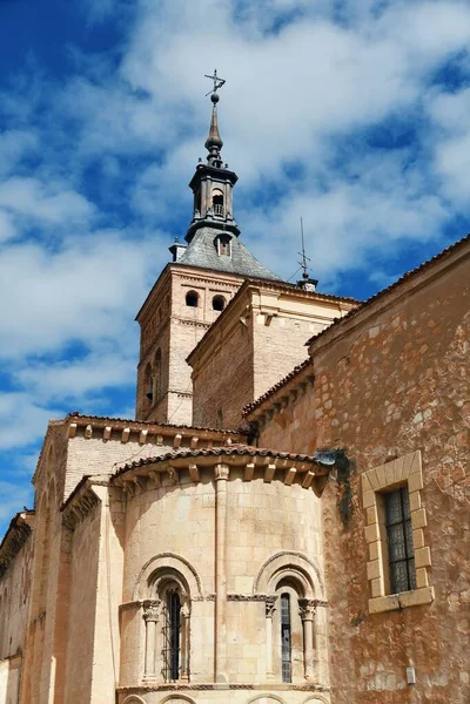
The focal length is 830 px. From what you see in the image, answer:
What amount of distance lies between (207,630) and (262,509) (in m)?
2.29

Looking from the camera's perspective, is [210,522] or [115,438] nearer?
[210,522]

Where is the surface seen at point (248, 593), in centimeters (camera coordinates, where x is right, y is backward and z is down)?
(23, -1420, 414)

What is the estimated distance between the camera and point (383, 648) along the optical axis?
13.0m

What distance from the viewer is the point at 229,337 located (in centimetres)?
2614

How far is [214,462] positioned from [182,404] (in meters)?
28.1

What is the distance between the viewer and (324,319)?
994 inches

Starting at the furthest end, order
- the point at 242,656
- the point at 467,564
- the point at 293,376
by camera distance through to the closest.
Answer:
1. the point at 293,376
2. the point at 242,656
3. the point at 467,564

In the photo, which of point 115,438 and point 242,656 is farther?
point 115,438

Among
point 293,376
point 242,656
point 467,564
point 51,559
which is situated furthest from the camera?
point 51,559

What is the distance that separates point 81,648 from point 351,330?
848 centimetres

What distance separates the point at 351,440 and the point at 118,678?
6.10 meters

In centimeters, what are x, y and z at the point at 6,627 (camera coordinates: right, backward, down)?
(-849, -3073, 1023)

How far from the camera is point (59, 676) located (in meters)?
18.5

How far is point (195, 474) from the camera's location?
1489cm

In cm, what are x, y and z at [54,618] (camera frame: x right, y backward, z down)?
(-416, -1909, 617)

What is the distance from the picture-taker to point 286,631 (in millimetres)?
14484

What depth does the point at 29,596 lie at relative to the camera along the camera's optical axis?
23.9 m

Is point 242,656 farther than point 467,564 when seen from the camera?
Yes

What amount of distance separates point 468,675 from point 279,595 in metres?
3.98

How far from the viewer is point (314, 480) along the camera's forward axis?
15.4m

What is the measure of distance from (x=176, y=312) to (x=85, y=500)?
27829mm

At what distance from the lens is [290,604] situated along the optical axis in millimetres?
14633
